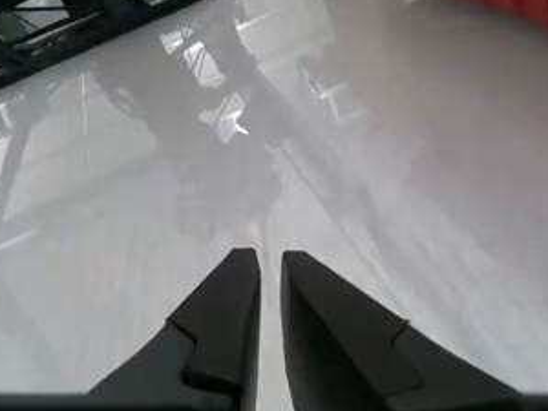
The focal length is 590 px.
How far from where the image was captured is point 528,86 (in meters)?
0.389

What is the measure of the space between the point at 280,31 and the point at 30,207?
28.2 centimetres

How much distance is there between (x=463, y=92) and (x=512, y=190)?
4.03 inches

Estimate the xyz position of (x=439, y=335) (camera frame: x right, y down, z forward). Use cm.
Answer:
(7.2, 5.7, 27.5)

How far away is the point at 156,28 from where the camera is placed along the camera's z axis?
67.1 centimetres

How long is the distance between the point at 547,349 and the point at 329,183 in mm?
156

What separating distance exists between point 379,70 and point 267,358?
0.258m

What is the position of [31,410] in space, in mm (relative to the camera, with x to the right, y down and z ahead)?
(-14, 12, 33)

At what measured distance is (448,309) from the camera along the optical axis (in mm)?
284

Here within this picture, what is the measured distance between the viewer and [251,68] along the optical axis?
1.716 feet

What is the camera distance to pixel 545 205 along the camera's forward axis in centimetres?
31.5

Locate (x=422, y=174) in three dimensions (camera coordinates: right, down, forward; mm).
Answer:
(85, -19, 357)

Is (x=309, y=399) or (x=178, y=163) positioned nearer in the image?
(x=309, y=399)

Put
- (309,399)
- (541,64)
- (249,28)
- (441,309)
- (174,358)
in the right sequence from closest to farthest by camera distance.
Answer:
(174,358) → (309,399) → (441,309) → (541,64) → (249,28)

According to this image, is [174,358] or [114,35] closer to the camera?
[174,358]

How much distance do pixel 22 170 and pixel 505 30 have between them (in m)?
0.409

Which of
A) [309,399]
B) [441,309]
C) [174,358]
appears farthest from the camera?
[441,309]

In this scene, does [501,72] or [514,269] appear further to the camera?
[501,72]

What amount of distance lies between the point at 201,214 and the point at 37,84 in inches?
14.75

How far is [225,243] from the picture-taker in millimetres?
360

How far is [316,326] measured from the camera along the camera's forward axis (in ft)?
0.284

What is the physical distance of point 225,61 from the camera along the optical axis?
0.548 metres

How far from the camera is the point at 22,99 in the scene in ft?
2.068
